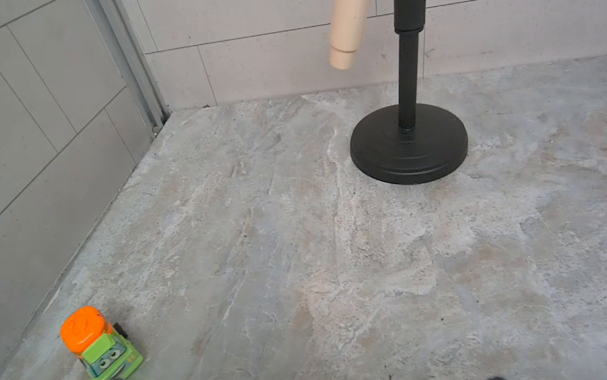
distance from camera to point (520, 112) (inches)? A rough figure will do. Approx. 15 inches.
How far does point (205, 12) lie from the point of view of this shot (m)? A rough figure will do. Approx. 0.48 metres.
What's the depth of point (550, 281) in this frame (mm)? Approx. 242 millimetres.
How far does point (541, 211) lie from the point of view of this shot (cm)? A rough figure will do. Approx. 28 centimetres.
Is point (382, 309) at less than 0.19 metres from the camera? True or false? False.
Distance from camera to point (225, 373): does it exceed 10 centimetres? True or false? True.
